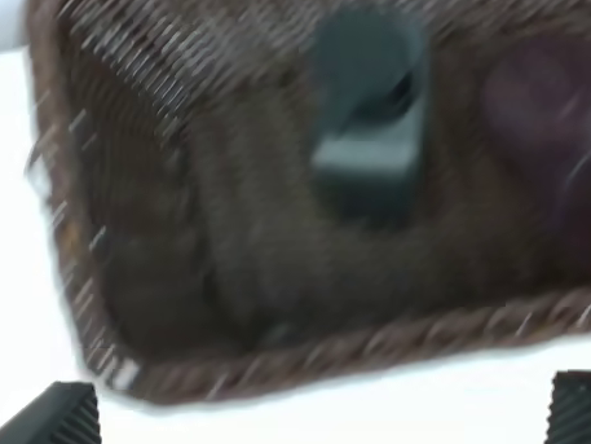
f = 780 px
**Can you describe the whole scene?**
A dark brown woven basket sits on a white surface, seen blurrily from above. Inside it are a dark teal or green object and a dark purple rounded object. Dark gripper fingertips show at the bottom corners of the picture.

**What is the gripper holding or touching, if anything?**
Nothing that can be seen.

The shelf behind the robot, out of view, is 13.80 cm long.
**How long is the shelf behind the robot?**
13.80 cm

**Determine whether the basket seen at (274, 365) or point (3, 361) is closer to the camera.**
basket seen at (274, 365)

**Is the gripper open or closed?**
It is open.

